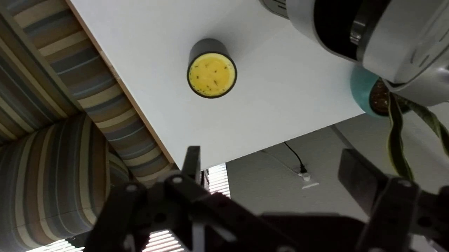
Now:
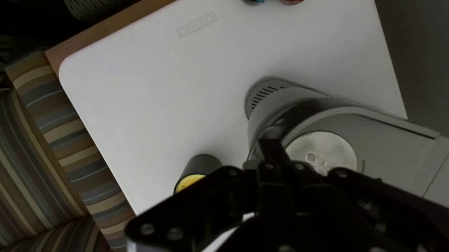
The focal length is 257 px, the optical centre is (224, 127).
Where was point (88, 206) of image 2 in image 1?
[80, 100]
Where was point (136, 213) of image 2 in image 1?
[139, 103]
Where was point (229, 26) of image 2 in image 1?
out of view
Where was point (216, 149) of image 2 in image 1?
[223, 33]
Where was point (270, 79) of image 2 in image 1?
out of view
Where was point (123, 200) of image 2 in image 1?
[120, 92]
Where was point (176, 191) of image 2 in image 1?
[190, 71]
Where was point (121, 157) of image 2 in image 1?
[118, 41]
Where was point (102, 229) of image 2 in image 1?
[99, 123]
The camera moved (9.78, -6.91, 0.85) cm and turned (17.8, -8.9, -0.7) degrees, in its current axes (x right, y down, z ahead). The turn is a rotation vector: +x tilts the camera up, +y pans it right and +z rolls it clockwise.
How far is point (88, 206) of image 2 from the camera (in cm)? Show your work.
Match in image 1: (80, 100)
Lens distortion: small
Without the rotation = (80, 100) rotated by (-17.8, 8.9, 0.7) degrees = (127, 178)
Shift in x = 127 - 88 = 39 px
Pixels from centre = 127 - 224 = -97 px
Depth = (focal length × move right - pixels from centre × move ahead) / shift = (257 × 9.78 - (-97) × 0.85) / 39 = (2513.46 - (-82.45)) / 39 = 2595.91 / 39 = 66.6 cm
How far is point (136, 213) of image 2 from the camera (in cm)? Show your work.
Match in image 1: (139, 103)
Lens distortion: small
Without the rotation = (139, 103) rotated by (-17.8, 8.9, 0.7) degrees = (180, 183)
Shift in x = 180 - 136 = 44 px
Pixels from centre = 180 - 224 = -44 px
Depth = (focal length × move right - pixels from centre × move ahead) / shift = (257 × 9.78 - (-44) × 0.85) / 44 = (2513.46 - (-37.4)) / 44 = 2550.86 / 44 = 58.0 cm
